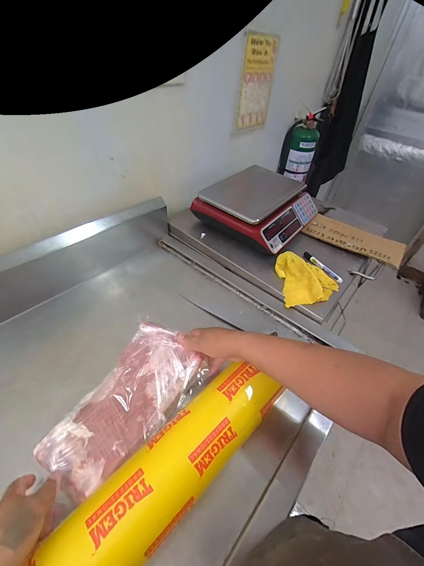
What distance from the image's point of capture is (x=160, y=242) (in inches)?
33.08

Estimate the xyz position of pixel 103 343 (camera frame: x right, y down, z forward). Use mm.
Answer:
(-250, 141, 569)

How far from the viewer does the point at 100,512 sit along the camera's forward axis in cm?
30.3

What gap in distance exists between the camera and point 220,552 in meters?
0.367

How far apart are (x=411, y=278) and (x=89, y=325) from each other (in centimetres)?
278.2

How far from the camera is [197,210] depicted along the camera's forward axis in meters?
0.800

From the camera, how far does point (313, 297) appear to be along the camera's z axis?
25.01 inches

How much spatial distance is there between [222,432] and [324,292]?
0.445 m

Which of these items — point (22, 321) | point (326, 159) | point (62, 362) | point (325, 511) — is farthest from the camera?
point (326, 159)

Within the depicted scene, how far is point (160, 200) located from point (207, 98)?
37.0 cm

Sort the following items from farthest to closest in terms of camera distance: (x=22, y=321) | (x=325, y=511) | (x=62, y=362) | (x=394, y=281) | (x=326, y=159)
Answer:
(x=394, y=281) > (x=326, y=159) > (x=325, y=511) > (x=22, y=321) > (x=62, y=362)

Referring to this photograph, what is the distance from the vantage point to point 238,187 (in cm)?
93.8

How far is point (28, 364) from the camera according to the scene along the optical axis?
1.728 ft

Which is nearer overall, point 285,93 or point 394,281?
point 285,93

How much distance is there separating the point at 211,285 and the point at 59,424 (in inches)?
18.15

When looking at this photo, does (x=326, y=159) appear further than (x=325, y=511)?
Yes

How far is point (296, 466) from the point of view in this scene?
41.4cm

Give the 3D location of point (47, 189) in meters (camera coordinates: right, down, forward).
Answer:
(-0.380, -0.215, 0.566)

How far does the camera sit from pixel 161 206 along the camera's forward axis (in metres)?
0.780

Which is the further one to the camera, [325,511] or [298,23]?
[325,511]

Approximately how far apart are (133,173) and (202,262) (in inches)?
12.63

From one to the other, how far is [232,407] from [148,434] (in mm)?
145

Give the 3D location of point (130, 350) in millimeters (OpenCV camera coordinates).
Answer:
(-165, 136, 497)
